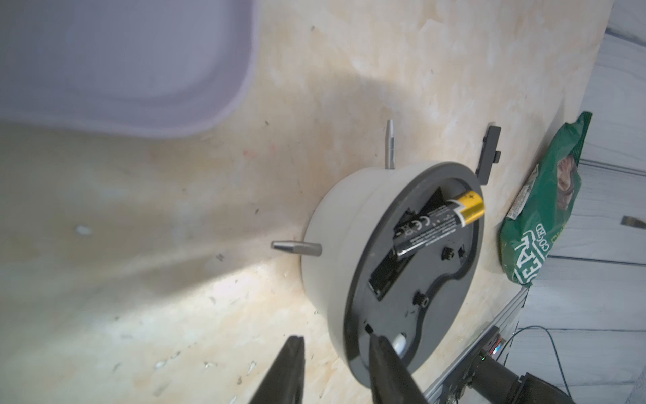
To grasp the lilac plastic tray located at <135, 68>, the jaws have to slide left.
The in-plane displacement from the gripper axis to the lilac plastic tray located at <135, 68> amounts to 5.9 cm to the left and 9.4 cm up.
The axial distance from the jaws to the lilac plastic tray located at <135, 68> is 1.8 cm.
